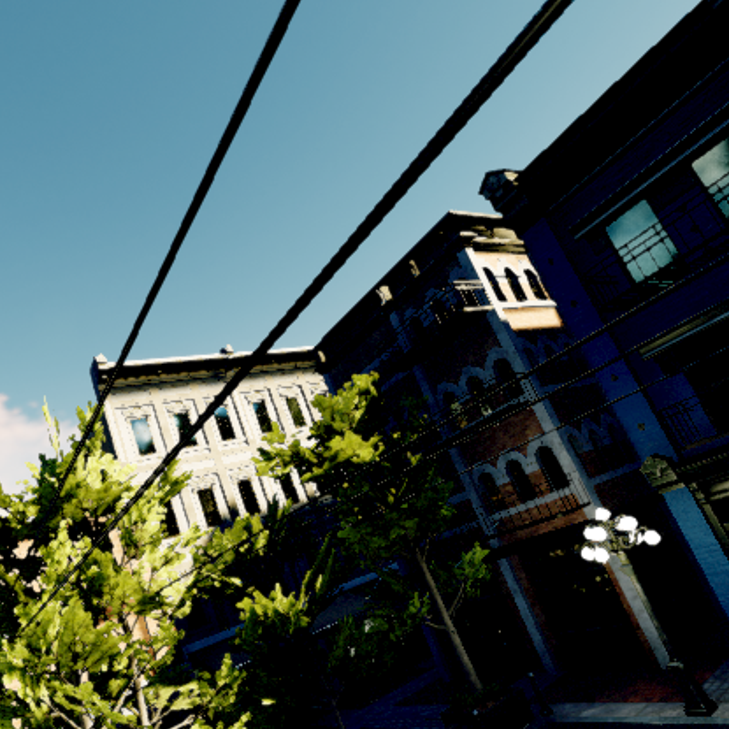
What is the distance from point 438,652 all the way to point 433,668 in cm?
270

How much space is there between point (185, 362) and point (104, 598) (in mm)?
13245

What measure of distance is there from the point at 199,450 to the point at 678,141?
1600 cm

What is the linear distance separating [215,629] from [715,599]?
1391 cm

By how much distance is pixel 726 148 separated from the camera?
11.6 m

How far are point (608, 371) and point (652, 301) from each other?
35.8ft

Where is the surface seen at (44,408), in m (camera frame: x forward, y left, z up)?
(7.75, 4.73, -0.65)

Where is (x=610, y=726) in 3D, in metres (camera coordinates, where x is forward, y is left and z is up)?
(10.56, -4.57, -6.84)

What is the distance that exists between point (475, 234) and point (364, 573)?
1307 centimetres

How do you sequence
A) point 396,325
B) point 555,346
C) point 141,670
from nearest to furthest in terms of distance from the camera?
point 141,670
point 555,346
point 396,325

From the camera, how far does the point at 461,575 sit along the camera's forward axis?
12.6 metres

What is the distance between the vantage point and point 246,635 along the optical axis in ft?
31.3

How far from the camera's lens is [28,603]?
7.50 m

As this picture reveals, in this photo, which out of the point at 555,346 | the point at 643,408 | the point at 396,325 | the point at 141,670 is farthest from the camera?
the point at 396,325

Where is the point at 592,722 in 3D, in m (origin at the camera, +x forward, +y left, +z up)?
(10.81, -4.36, -6.95)

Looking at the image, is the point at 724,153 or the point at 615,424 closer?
the point at 724,153

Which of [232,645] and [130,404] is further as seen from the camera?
[130,404]

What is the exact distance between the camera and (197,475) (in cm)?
1912

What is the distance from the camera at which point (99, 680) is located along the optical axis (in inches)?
321

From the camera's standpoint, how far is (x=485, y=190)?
14165mm

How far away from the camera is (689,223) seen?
39.3 feet

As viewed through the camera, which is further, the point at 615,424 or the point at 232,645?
the point at 615,424

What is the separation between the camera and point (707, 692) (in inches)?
417
